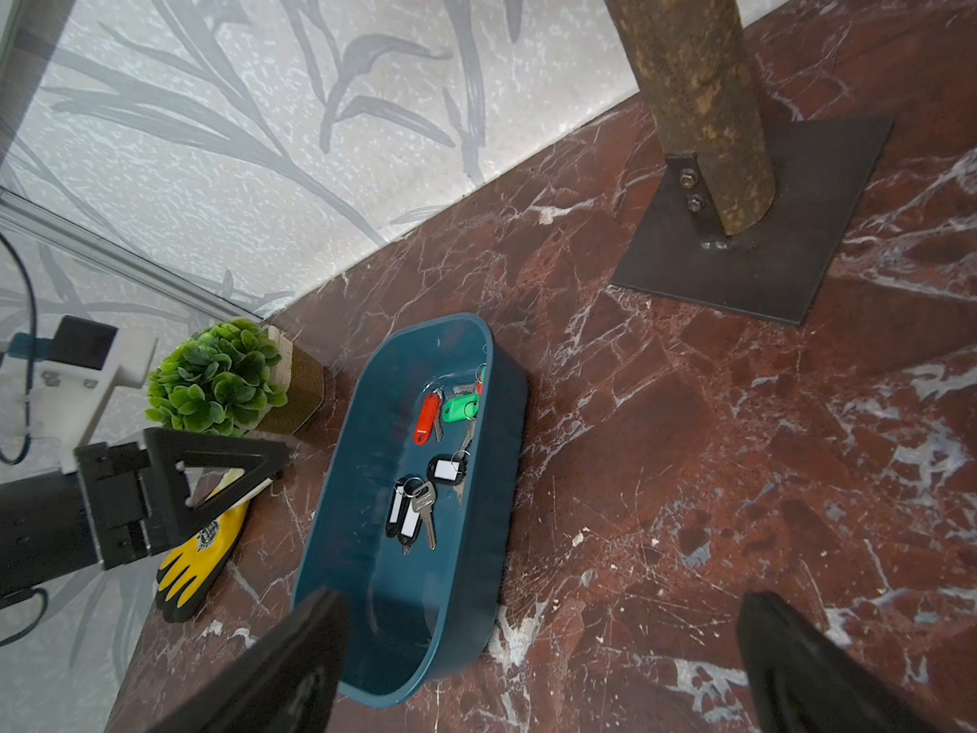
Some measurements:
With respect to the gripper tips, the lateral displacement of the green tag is 7.5 centimetres left.
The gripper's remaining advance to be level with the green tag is 26.5 centimetres.
